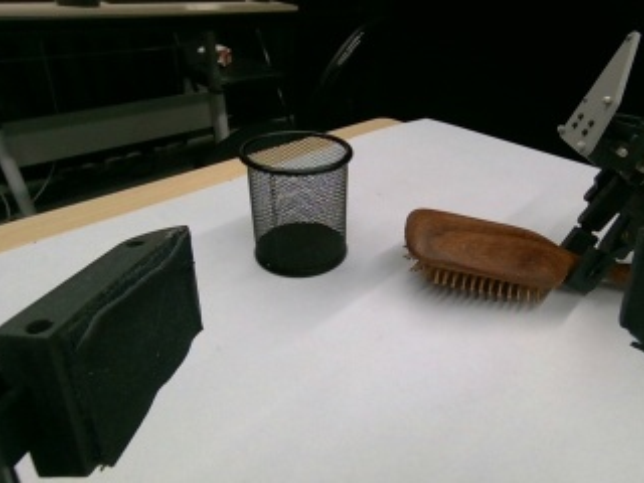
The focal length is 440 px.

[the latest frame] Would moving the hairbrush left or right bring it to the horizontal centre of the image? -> left
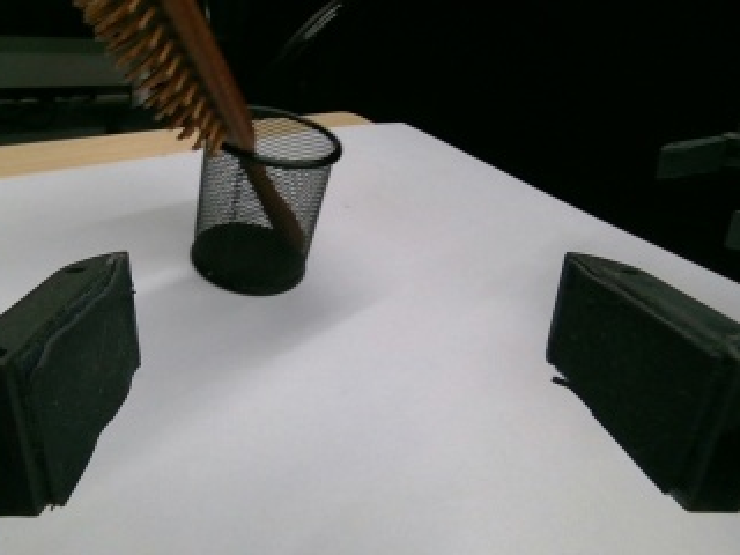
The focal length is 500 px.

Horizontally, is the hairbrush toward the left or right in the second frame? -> left
